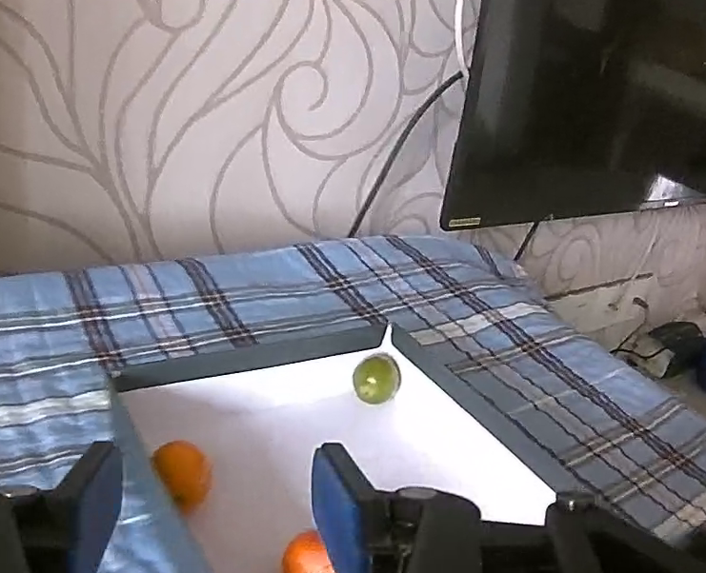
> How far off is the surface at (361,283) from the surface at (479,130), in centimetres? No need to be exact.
I'd say 24 centimetres.
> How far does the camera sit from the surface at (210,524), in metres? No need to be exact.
About 0.30 metres from the camera.
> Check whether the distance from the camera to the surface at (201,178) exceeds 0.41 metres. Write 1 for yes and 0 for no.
1
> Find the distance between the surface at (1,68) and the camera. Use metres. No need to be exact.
It's roughly 0.49 metres from the lens.
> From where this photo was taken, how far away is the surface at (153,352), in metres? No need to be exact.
0.42 metres from the camera.
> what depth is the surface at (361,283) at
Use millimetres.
Maybe 539 millimetres.
